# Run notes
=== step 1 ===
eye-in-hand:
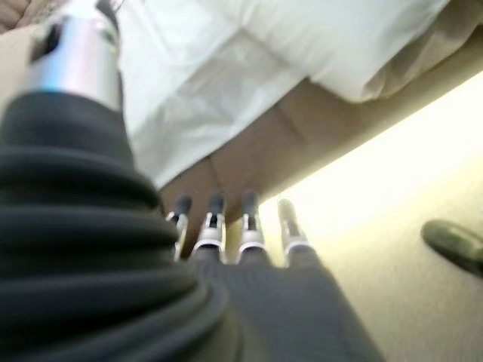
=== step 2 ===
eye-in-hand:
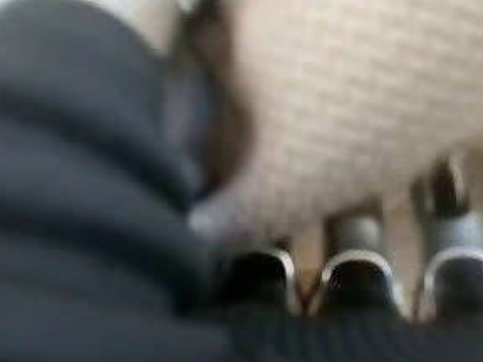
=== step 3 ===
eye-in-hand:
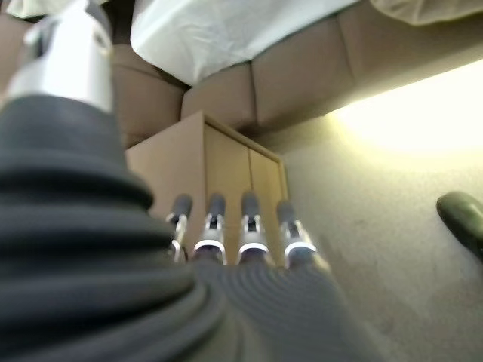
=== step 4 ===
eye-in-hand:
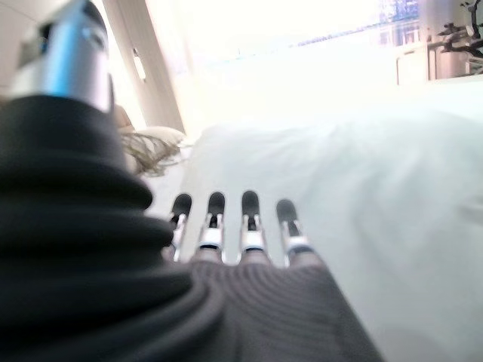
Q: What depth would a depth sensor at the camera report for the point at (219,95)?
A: about 310.7cm
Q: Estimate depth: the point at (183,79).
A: about 304.5cm
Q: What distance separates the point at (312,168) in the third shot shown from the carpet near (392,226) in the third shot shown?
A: about 20.9cm
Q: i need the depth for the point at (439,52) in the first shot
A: about 35.9cm
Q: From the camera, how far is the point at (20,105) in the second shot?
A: about 6.5cm
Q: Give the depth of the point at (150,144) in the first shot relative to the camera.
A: about 55.6cm
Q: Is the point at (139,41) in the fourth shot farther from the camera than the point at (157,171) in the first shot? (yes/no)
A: yes
